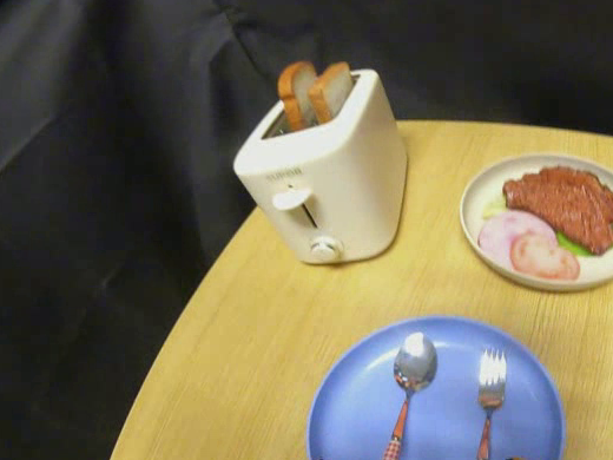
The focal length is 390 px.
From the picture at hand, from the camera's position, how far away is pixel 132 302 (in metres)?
0.79

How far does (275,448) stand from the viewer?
0.967 ft

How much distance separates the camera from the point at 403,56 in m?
0.66

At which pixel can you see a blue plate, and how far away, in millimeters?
[349,414], 280 millimeters

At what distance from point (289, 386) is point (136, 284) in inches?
22.88

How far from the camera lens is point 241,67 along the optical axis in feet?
2.53

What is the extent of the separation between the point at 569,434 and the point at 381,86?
441 mm

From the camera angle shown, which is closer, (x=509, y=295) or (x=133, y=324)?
(x=509, y=295)

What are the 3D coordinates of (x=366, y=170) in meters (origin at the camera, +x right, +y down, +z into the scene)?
(0.052, -0.064, 0.353)

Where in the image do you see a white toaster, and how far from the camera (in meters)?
(325, 173), 0.337 meters

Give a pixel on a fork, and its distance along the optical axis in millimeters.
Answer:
(480, 452), 211 millimeters

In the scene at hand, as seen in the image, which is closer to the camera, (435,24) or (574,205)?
(574,205)

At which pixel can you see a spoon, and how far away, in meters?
(400, 426), 0.254 meters

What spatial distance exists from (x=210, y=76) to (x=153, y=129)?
168mm

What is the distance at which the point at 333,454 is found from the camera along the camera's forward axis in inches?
10.09

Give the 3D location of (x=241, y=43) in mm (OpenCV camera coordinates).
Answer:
(-171, -462, 735)

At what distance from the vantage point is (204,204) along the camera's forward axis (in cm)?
89.5

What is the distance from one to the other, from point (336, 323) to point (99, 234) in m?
0.60

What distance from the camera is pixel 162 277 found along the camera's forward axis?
843mm

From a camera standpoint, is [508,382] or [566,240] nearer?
[508,382]

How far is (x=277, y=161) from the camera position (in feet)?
1.11
